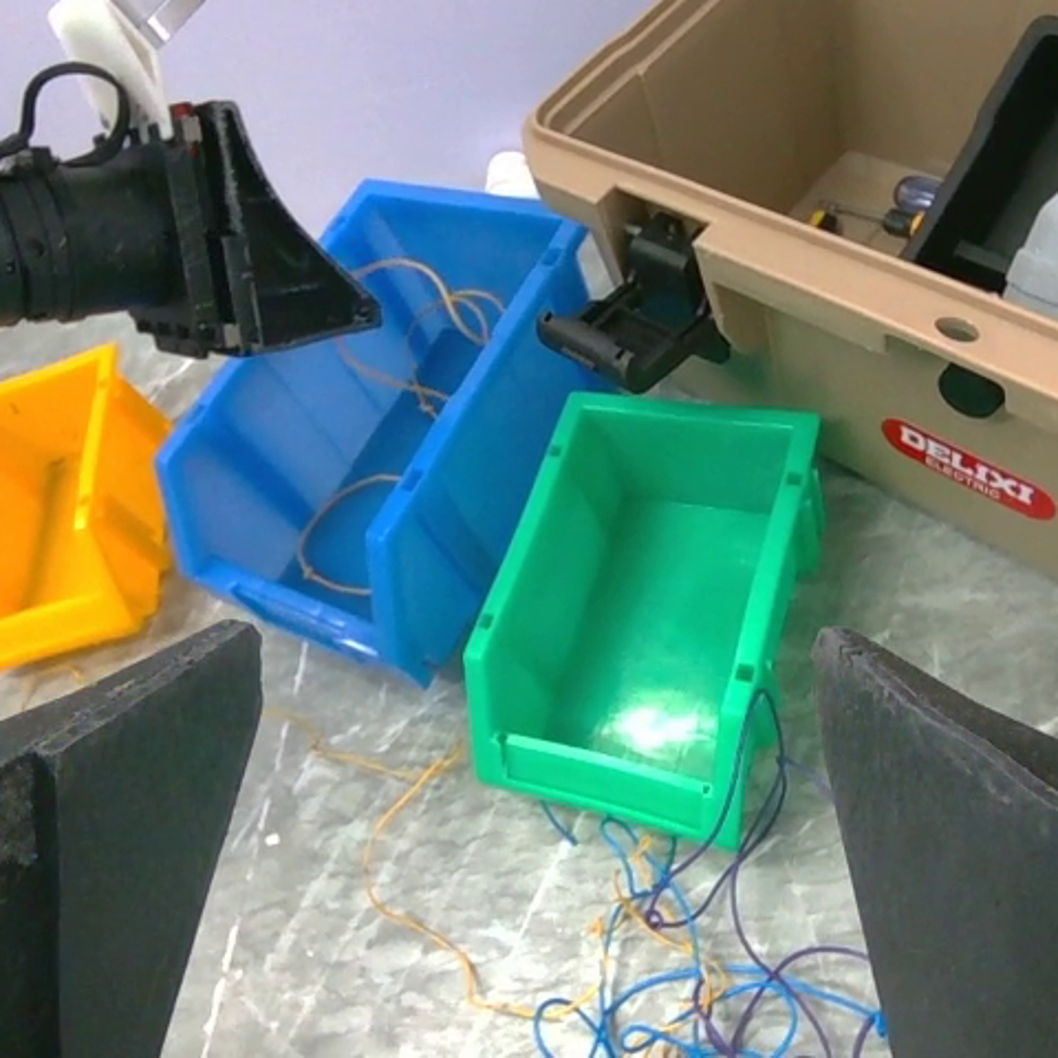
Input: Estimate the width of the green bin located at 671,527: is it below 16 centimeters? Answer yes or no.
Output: yes
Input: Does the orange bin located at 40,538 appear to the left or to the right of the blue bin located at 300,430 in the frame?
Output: left
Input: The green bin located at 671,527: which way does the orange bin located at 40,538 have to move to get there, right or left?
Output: right
